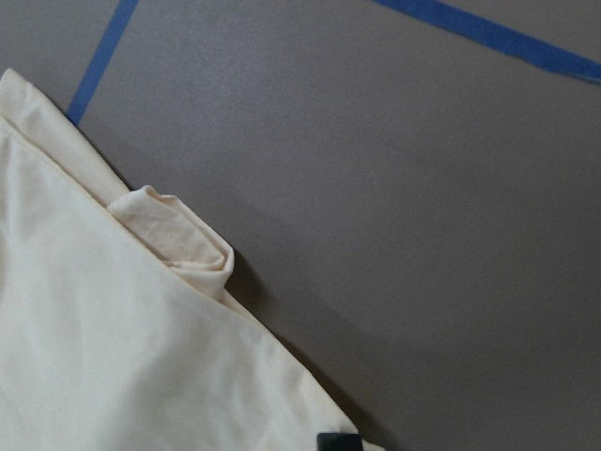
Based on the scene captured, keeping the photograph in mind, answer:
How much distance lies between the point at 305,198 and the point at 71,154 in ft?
0.405

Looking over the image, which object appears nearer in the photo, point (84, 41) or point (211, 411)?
point (211, 411)

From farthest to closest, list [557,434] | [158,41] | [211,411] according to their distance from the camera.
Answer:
[158,41] → [211,411] → [557,434]

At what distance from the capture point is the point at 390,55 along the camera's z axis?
0.604 ft

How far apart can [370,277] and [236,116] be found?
9.5 cm

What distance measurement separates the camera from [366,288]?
181 mm

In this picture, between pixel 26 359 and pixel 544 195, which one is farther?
pixel 26 359

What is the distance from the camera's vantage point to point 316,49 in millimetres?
192

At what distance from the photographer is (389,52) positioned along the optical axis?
18.4 centimetres

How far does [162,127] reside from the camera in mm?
210

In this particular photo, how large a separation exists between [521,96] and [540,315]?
0.085 meters

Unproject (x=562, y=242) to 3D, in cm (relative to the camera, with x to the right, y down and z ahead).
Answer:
(9.8, 0.7, 16.3)

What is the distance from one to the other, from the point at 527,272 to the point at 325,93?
11.0cm

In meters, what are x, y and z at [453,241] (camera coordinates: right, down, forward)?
(0.060, 0.007, 0.173)

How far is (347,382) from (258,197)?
88mm

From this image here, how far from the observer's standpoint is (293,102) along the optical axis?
194 millimetres

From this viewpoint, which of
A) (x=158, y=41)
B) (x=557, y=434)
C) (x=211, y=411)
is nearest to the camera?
(x=557, y=434)

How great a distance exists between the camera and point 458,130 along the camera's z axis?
6.90 inches

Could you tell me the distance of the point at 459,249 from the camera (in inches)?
6.79

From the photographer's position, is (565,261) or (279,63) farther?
(279,63)

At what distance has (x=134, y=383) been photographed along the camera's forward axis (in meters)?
0.187

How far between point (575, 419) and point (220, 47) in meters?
0.213

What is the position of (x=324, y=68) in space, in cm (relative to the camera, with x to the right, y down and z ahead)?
(1.0, -6.9, 19.1)
